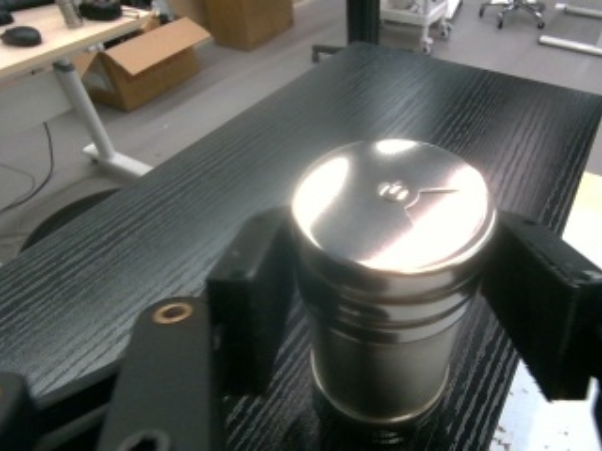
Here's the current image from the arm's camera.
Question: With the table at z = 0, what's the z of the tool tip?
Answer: ~1.9 in

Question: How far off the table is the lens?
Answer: ~5.2 in

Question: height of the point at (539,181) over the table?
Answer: ~0.0 in

